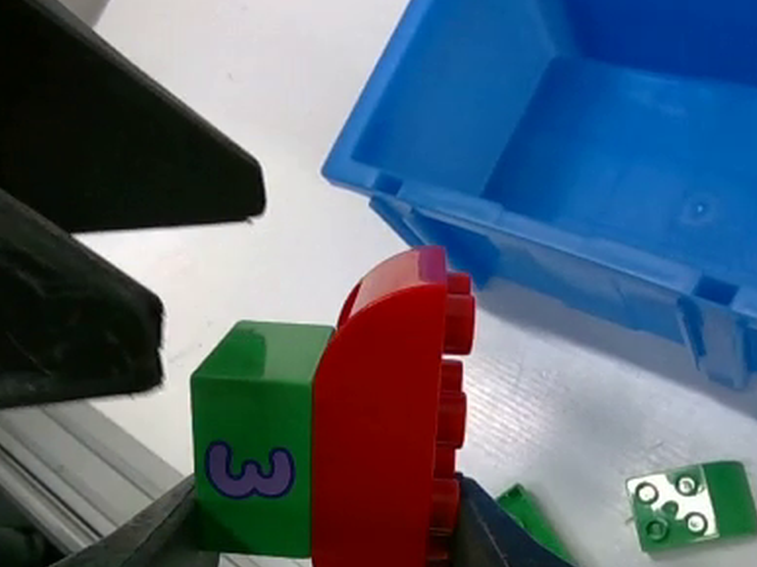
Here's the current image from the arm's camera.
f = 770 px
Compute the depth of the green lego at [253, 383] in camera coordinates. Roughly is fine.
=> approx. 5 inches
